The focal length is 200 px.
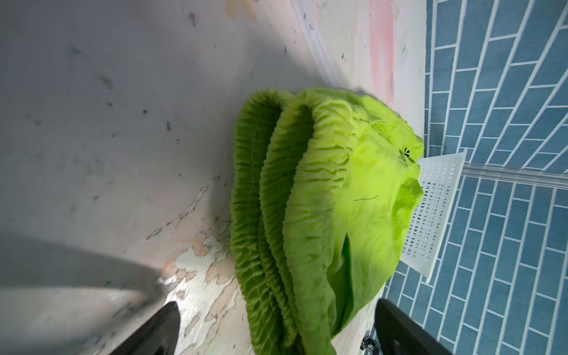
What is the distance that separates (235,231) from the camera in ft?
0.363

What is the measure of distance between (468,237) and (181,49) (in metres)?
1.016

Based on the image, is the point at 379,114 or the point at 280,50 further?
the point at 379,114

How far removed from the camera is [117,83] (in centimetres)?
7.1

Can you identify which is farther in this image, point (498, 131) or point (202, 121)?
point (498, 131)

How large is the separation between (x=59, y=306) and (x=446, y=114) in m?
0.781

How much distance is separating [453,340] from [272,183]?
1034 millimetres

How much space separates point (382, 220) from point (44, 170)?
0.320m

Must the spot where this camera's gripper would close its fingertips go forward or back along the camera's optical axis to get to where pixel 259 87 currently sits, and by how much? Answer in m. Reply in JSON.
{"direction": "forward", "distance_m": 0.022}

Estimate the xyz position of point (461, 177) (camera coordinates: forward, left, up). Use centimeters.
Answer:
(75.7, -70.2, 5.2)

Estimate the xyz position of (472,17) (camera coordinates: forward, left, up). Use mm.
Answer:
(353, -345, 289)

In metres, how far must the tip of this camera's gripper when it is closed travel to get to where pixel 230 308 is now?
0.059

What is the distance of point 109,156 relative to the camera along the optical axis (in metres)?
0.073

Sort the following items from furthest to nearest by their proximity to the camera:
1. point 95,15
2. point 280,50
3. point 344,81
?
1. point 344,81
2. point 280,50
3. point 95,15

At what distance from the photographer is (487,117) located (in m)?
0.516

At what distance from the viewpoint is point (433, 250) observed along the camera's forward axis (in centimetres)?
47.4

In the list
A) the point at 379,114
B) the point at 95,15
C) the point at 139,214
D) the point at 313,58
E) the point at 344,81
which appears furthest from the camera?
the point at 379,114

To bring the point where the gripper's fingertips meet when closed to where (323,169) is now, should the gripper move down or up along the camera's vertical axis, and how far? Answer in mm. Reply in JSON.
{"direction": "up", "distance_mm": 60}

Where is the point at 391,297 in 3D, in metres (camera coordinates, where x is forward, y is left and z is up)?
(0.875, -0.505, -0.430)

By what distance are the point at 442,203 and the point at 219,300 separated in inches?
21.29

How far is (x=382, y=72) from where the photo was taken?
259 mm

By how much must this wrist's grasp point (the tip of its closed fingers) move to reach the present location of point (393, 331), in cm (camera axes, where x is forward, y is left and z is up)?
(-1.7, -4.6, 0.1)

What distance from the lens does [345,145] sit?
0.301 feet

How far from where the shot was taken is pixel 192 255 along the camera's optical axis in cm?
10.7

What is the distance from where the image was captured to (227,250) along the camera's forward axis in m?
0.125
